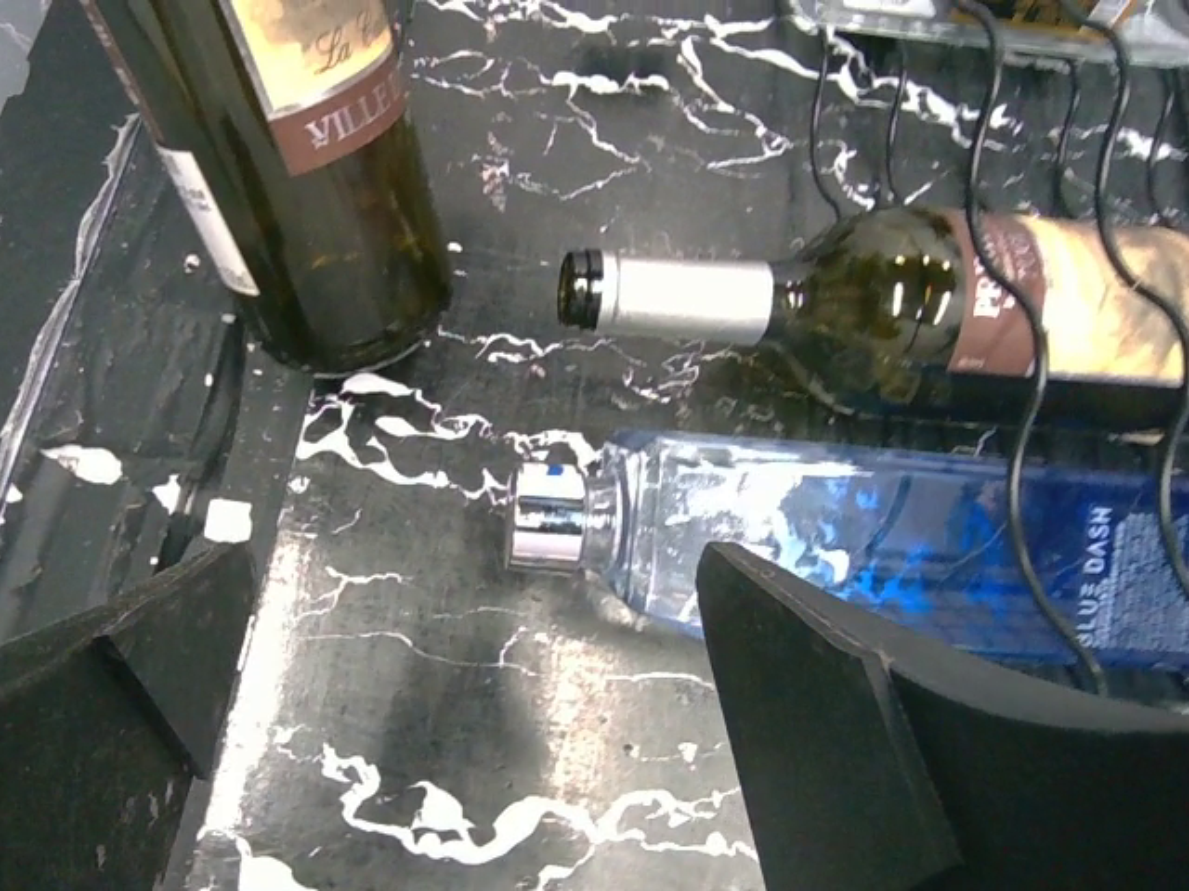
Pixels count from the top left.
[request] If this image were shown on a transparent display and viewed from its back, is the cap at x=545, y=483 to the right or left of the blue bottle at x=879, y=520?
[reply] Right.
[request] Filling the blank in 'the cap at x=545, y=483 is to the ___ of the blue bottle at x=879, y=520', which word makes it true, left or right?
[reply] Left.
